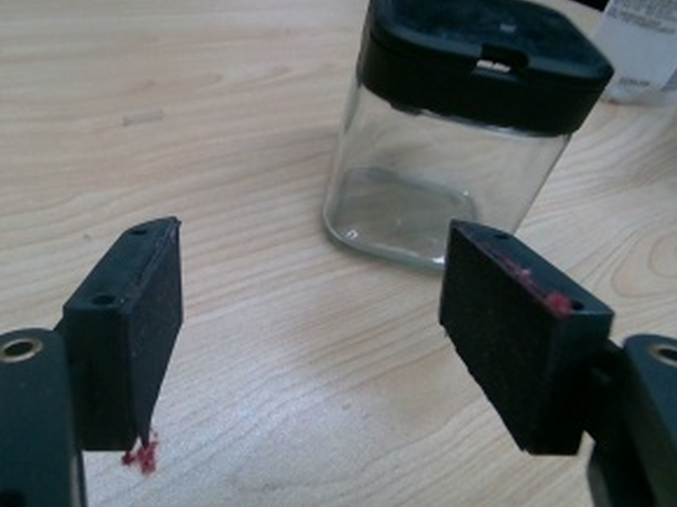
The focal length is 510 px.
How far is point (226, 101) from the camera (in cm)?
28.6
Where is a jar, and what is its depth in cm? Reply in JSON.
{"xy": [452, 124], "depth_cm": 16.2}
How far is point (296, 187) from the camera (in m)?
0.23
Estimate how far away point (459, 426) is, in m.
0.15
